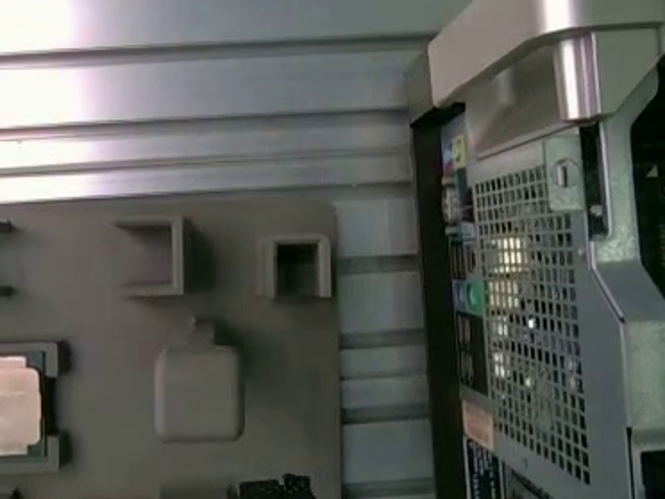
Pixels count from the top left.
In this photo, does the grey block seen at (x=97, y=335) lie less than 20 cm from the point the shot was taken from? No.
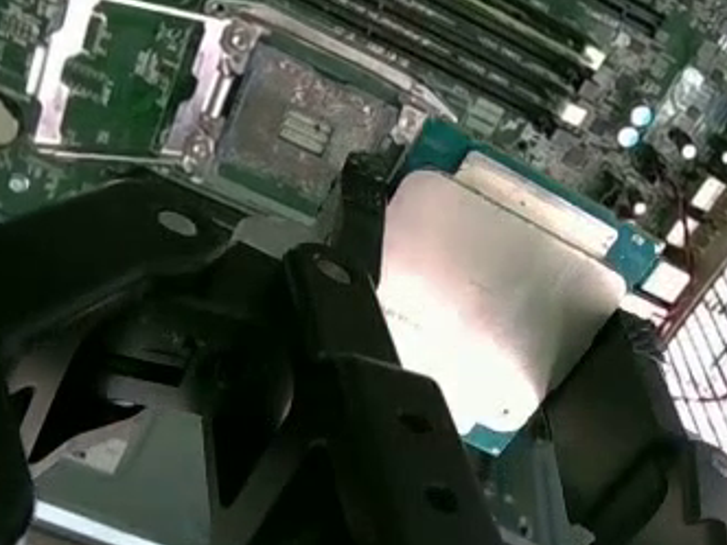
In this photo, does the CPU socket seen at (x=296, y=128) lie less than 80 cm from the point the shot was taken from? Yes.
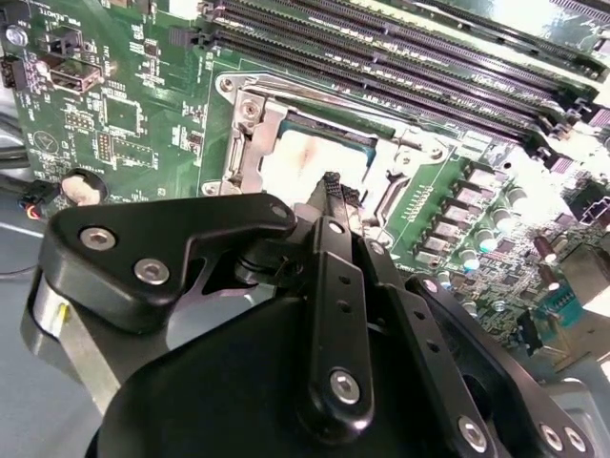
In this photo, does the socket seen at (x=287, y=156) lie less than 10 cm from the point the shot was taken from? No.
